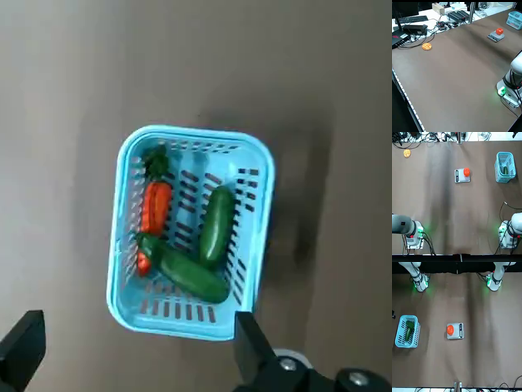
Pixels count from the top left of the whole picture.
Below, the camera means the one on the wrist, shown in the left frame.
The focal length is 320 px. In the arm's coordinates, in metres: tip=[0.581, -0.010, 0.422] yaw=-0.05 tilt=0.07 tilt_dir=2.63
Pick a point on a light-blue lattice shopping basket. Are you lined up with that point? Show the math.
Light-blue lattice shopping basket: pixel (259, 217)
Where the gripper would land: (169, 211)
Error right in the picture ~ 0.122 m
Error up in the picture ~ 0.009 m
Picture right, in the arm's axes = (cos(yaw), sin(yaw)) = (cos(-0.05), sin(-0.05)) = (0.999, -0.050)
Picture up, in the arm's axes = (-sin(yaw), cos(yaw)) = (0.050, 0.999)
Move = error right * picture right + error up * picture up = 0.122 * (0.999, -0.050) + 0.009 * (0.050, 0.999) = (0.122, 0.003) m
New position = tip + move = (0.581, -0.010) + (0.122, 0.003) = (0.703, -0.007) m
Length of the move = sqrt(0.122**2 + 0.003**2) = 0.122 m
Lined up (within 0.02 m)? 0.122 >= 0.02, so no
